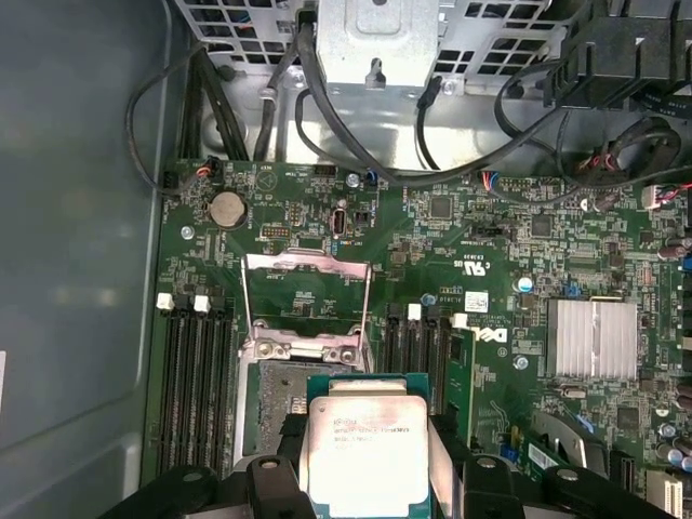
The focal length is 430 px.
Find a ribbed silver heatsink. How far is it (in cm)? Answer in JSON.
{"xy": [589, 338], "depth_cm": 23.1}
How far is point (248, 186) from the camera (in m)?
0.251
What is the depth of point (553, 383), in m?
0.240
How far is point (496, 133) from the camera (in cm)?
26.4
